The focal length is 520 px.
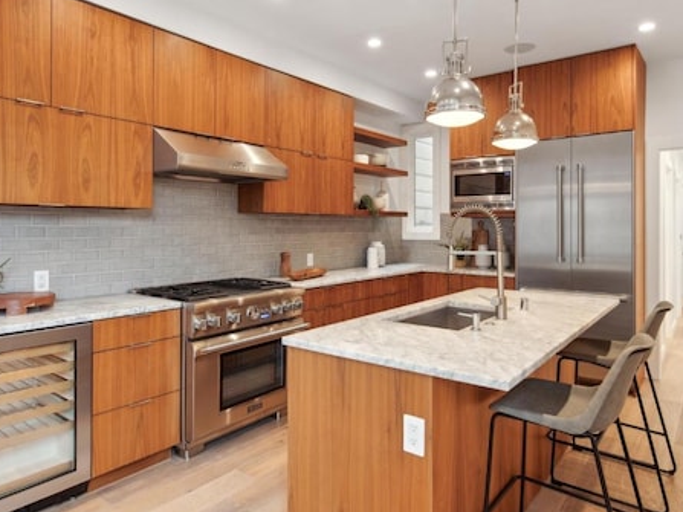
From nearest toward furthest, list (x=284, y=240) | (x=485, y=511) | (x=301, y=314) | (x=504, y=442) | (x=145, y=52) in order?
1. (x=485, y=511)
2. (x=504, y=442)
3. (x=145, y=52)
4. (x=301, y=314)
5. (x=284, y=240)

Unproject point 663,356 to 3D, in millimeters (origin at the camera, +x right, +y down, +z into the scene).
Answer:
(3303, 1036, 5292)

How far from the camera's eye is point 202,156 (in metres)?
3.24

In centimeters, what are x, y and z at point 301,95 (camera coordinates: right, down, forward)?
(-32, -128, 424)

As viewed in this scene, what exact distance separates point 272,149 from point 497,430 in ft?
8.70

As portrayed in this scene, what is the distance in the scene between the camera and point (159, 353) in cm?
286

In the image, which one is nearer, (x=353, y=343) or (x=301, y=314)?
(x=353, y=343)

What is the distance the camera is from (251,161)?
11.8ft

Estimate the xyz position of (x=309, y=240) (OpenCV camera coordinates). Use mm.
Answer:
(-302, -140, 4925)

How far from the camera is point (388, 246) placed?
5956mm

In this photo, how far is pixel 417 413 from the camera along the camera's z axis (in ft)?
5.50

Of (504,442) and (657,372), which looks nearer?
(504,442)

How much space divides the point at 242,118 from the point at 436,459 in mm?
2821

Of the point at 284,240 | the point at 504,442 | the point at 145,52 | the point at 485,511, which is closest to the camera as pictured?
the point at 485,511

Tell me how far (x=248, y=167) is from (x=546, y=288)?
2.70 meters

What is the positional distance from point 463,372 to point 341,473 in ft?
2.16

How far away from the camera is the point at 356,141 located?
5430mm

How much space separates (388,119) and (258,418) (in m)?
3.64

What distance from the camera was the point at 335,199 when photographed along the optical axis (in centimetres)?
462

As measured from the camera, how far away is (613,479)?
2.70 meters

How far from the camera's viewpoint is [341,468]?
73.9 inches

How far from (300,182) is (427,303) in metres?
1.81

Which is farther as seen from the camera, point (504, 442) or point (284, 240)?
point (284, 240)
